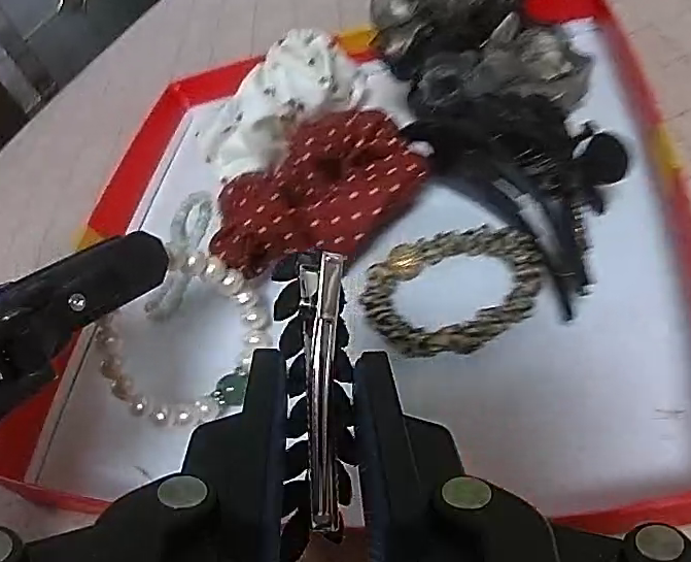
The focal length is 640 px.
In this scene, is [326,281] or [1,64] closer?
[326,281]

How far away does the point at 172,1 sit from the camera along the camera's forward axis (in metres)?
0.57

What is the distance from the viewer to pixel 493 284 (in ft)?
0.74

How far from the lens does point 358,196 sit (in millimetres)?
236

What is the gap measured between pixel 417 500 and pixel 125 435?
190 millimetres

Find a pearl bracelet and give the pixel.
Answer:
(169,370)

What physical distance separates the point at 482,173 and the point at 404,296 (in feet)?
0.19

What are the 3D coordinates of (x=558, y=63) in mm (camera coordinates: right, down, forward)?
(93, -91, 250)

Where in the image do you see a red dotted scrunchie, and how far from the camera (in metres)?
[313, 195], 0.249 metres

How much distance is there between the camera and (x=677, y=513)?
0.459ft

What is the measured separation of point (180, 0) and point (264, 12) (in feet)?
0.49

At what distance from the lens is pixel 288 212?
24.1cm

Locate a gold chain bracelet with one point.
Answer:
(452, 303)

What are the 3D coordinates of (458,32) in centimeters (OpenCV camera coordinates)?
(5.1, -10.8, 26.0)

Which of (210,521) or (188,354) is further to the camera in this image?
(188,354)

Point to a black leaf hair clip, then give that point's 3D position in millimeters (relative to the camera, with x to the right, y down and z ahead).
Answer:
(318, 391), at (-5, 21, 119)

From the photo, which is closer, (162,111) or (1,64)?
(162,111)

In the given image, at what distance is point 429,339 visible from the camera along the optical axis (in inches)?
8.48

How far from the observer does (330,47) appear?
0.30m

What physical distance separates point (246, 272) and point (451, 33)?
0.14 metres

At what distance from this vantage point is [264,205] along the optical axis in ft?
0.78
